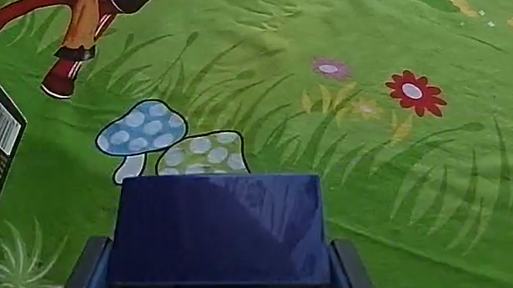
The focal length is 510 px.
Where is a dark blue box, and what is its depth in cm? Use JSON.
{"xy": [197, 241], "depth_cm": 10.5}
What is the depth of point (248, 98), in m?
0.319
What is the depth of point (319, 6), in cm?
37.0
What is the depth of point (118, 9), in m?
0.392
